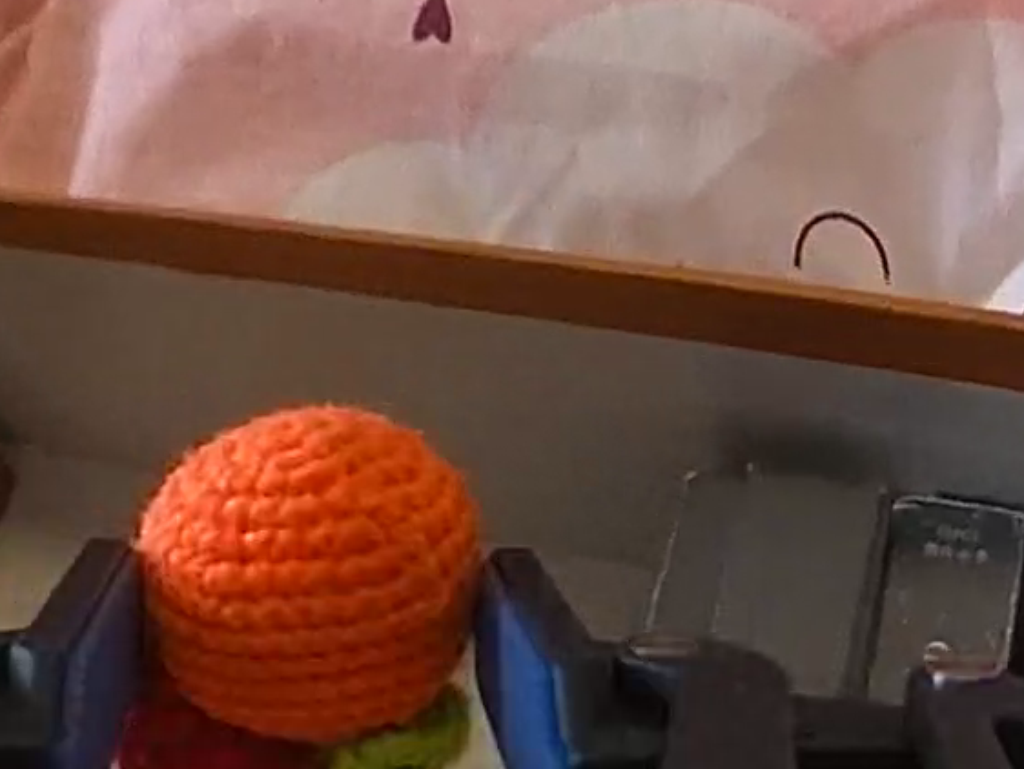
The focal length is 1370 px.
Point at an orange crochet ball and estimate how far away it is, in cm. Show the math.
Location: (312, 545)
Edge pixels: (308, 409), (308, 740)
Span in the image = 740 - 409 = 331 px
Physical span: about 3.5 cm
Distance = focal length * physical span / span in the image = 1370 * 3.5 / 331 = 14.5 cm
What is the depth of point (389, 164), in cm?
32.4
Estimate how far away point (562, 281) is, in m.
0.193
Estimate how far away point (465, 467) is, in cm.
25.6
